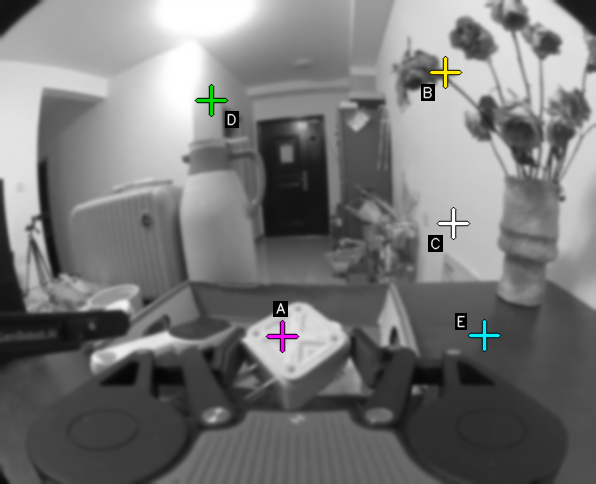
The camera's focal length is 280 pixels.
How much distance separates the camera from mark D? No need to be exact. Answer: Somewhere near 272 cm.
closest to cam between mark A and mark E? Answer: Should be mark A.
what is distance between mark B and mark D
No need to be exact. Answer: Looks like 324 cm.
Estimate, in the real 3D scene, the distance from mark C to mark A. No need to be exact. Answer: Straight line: 140 cm.
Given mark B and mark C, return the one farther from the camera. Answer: Mark C, I'd say.
